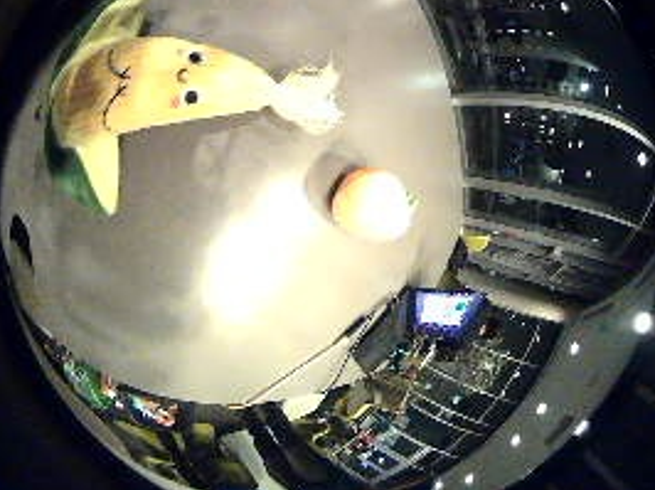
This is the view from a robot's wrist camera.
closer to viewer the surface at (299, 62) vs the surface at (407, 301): The surface at (299, 62)
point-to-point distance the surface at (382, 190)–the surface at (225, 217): 6.3 inches
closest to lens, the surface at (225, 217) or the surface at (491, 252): The surface at (225, 217)
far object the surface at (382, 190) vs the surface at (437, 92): The surface at (437, 92)
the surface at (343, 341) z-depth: 15.3 inches
